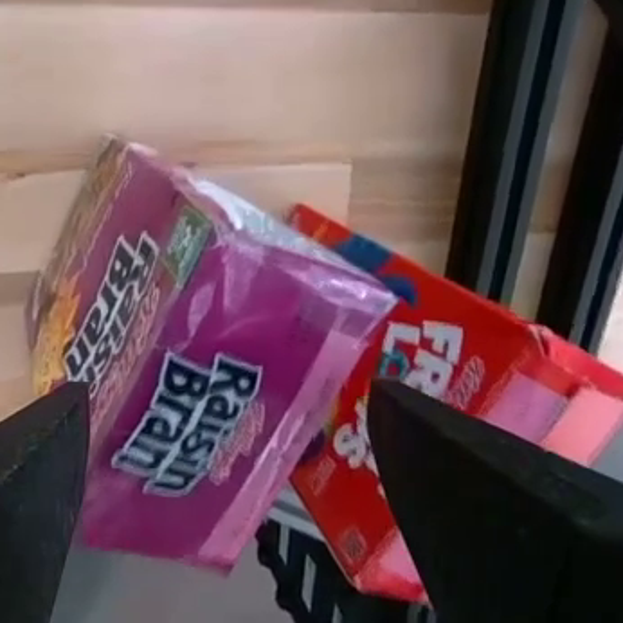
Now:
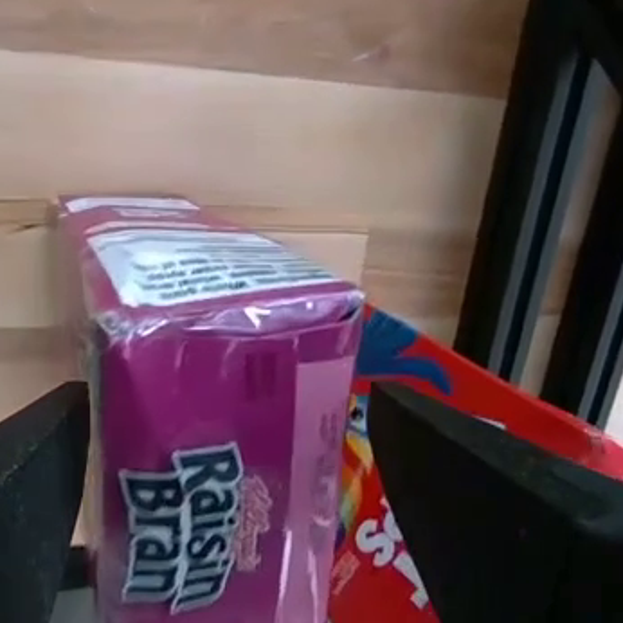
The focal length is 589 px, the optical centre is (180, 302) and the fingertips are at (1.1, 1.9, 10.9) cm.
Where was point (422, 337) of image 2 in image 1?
[398, 257]
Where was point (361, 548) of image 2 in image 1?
[337, 451]
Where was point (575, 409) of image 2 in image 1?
[569, 323]
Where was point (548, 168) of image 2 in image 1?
[530, 86]
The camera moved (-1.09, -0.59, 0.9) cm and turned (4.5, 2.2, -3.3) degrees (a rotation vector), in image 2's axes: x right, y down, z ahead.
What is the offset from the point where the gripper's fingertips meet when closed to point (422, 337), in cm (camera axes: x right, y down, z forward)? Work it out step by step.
Same point in image 1: (398, 257)
Lens distortion: small
Corrected for the turn = (398, 257) rotated by (-4.5, -2.2, 3.3) degrees = (373, 315)
Shift in x = 373 - 422 = -49 px
Pixels from centre = 373 - 180 = 193 px
Depth = (focal length · move right - pixels from centre · move ahead) / shift = (589 · (-1.09) - 193 · 0.9) / (-49) = (-642.01 - 173.7) / (-49) = -815.71 / (-49) = 16.6 cm
Right of the camera = (x - centre x) · depth / focal length = (422 - 180) · 16.6 / 589 = 6.8 cm
Down from the camera = (y - centre y) · depth / focal length = (337 - 302) · 16.6 / 589 = 1.0 cm
Offset = (right, down, depth) - fingertips = (6.8, 1.0, 16.6) - (1.1, 1.9, 10.9) = (5.7, -0.9, 5.7) cm
Between the fingers? no
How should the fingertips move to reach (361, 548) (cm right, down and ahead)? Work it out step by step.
Same point in image 1: (337, 451)
Lens distortion: small
Corrected for the turn = (337, 451) rotated by (-4.5, -2.2, 3.3) degrees = (306, 508)
Shift in x = 306 - 361 = -55 px
Pixels from centre = 306 - 180 = 126 px
Depth = (focal length · move right - pixels from centre · move ahead) / shift = (589 · (-1.09) - 126 · 0.9) / (-55) = (-642.01 - 113.4) / (-55) = -755.41 / (-55) = 13.7 cm
Right of the camera = (x - centre x) · depth / focal length = (361 - 180) · 13.7 / 589 = 4.2 cm
Down from the camera = (y - centre y) · depth / focal length = (548 - 302) · 13.7 / 589 = 5.7 cm
Offset = (right, down, depth) - fingertips = (4.2, 5.7, 13.7) - (1.1, 1.9, 10.9) = (3.1, 3.8, 2.8) cm
Between the fingers? no
